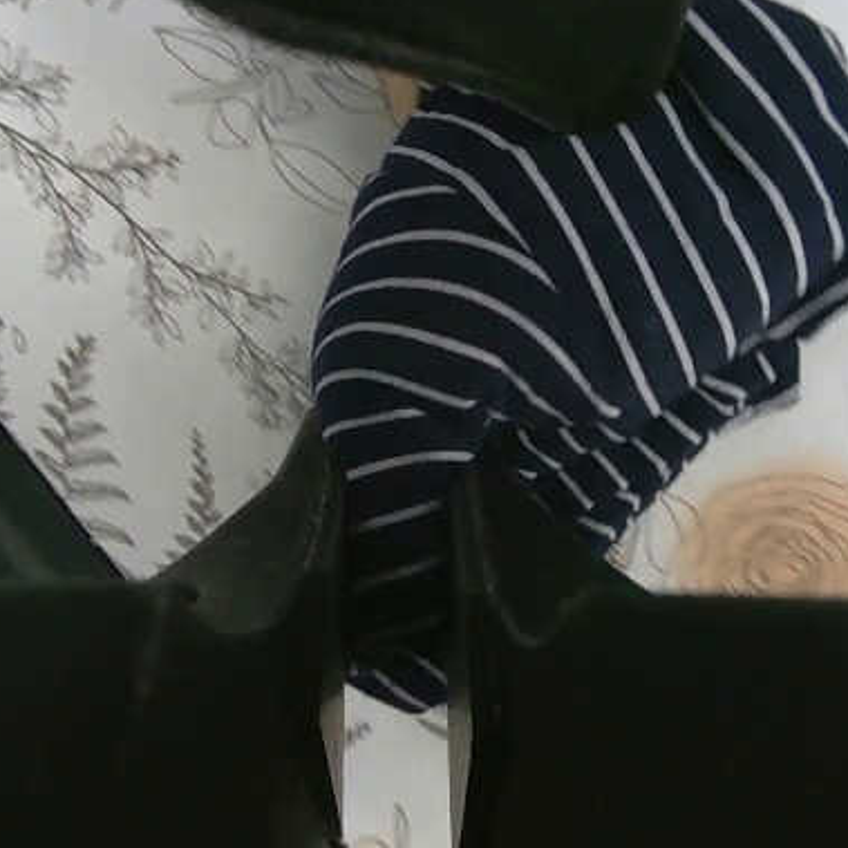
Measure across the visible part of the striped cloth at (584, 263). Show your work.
Actual size ≈ 8.4 cm
Opposite edges: (347, 471), (836, 45)
Size in the image = √((836 − 347)² + (471 − 45)²) = 649 px
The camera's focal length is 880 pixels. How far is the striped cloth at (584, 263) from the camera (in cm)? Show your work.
Distance from the camera = focal length × actual size / size in the image = 880 × 8.4 / 649 = 11.4 cm
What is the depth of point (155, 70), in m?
0.160
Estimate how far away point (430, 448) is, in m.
0.113
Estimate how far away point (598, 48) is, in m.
0.108
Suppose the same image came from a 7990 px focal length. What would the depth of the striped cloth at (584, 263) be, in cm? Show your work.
Distance from the camera = focal length × actual size / size in the image = 7990 × 8.4 / 649 = 103.4 cm
